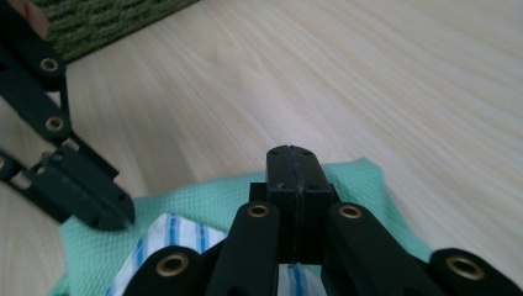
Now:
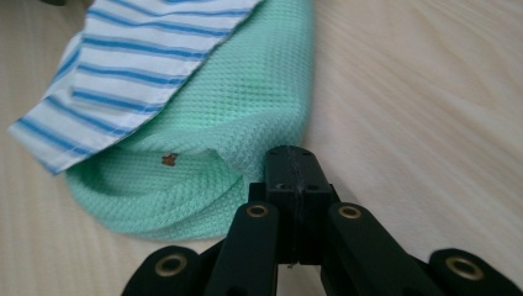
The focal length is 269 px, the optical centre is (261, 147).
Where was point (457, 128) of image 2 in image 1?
out of view
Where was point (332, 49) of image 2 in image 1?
hidden
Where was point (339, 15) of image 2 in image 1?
hidden
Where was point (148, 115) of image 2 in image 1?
out of view
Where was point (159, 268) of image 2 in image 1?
on the gripper
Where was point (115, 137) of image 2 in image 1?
out of view
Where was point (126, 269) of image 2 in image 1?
out of view
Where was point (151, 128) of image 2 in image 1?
out of view
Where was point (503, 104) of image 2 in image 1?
out of view
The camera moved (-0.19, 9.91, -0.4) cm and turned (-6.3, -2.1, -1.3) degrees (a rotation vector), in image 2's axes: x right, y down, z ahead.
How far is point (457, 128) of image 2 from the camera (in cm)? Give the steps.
Match in image 1: out of view, so can't triangulate
Depth by eye ≈ 11.7 cm
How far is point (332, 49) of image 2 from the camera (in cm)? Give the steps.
Match in image 1: hidden, so can't triangulate
Depth by eye ≈ 14.4 cm
